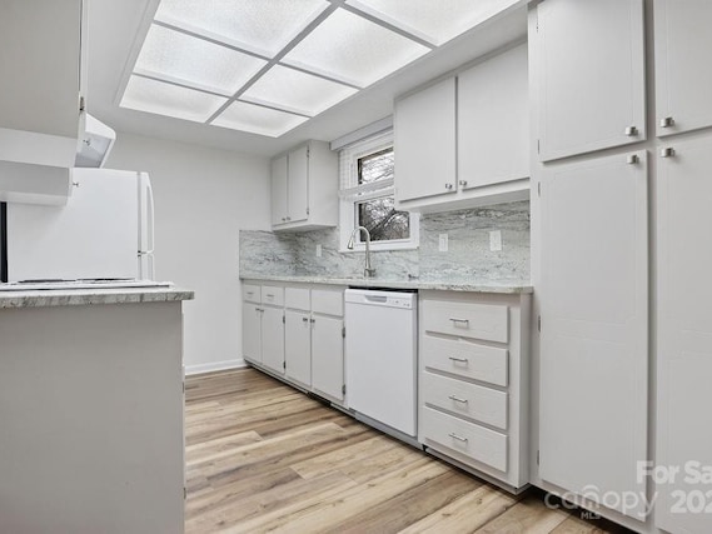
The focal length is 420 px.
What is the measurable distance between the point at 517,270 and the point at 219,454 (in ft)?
6.49

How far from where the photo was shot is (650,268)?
4.90ft

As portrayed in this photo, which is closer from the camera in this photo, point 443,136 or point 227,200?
point 443,136

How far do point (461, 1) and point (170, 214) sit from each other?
313 centimetres

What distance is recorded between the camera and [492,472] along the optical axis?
192 centimetres

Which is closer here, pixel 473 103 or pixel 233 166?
pixel 473 103

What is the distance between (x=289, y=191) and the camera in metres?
4.22

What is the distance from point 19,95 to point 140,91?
200 cm

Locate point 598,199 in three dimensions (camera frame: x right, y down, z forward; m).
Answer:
(0.96, -0.27, 1.64)

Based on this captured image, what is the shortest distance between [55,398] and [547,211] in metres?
1.92

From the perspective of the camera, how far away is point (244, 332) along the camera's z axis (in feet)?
14.2

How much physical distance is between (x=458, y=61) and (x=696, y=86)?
49.9 inches

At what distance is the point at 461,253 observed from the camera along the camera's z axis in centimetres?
280

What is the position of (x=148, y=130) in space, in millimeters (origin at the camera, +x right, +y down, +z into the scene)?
(-1800, -1184, 3691)

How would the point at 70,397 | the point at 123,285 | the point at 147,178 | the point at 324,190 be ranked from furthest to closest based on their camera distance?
the point at 324,190
the point at 147,178
the point at 123,285
the point at 70,397

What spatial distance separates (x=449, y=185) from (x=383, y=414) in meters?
1.43

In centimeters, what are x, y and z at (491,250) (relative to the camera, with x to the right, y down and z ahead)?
(84, -10, 260)

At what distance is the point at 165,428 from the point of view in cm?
141

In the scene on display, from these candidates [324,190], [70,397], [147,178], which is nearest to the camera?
[70,397]

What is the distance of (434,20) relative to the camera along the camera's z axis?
2.05m

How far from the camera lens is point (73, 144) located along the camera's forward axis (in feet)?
4.37

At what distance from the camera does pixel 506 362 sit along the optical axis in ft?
6.09

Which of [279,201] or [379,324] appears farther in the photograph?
[279,201]
